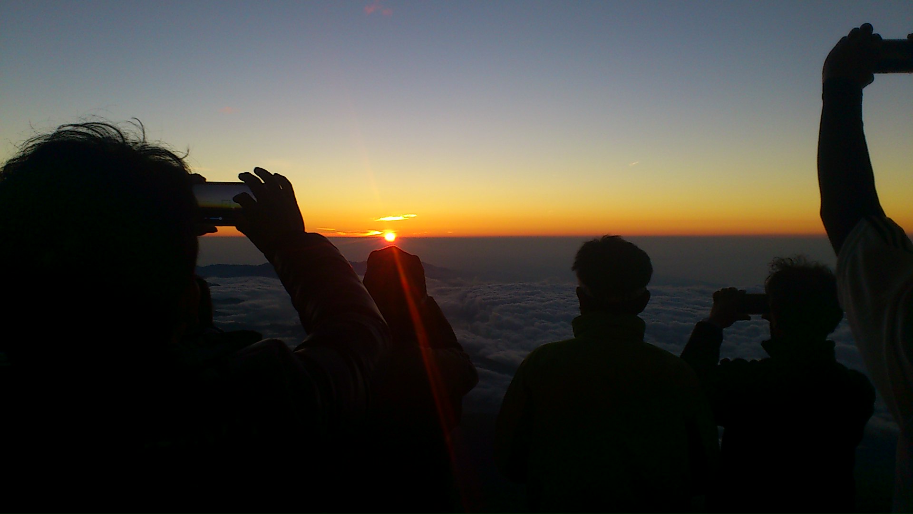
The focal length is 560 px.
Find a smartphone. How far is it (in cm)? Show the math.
Pixel: (219, 201)
Opposite edges: (200, 207), (252, 194)
Apparent span = sqrt((252 - 200)**2 + (207 - 194)**2) = 54 px
True span ~ 9.4 cm
Distance = focal length * true span / apparent span = 560 * 9.4 / 54 = 97.5 cm
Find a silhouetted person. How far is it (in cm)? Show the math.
Pixel: (607, 406)
Opposite edges: (602, 239), (610, 510)
Apparent span = sqrt((610 - 602)**2 + (510 - 239)**2) = 271 px
True span ~ 72.8 cm
Distance = focal length * true span / apparent span = 560 * 72.8 / 271 = 150.4 cm
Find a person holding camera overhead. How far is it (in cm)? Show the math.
Pixel: (783, 398)
Opposite edges: (774, 259), (792, 511)
Apparent span = sqrt((792 - 774)**2 + (511 - 259)**2) = 253 px
True span ~ 72.6 cm
Distance = focal length * true span / apparent span = 560 * 72.6 / 253 = 160.7 cm
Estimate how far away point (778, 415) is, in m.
1.60
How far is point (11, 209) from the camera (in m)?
0.69
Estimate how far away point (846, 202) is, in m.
0.97
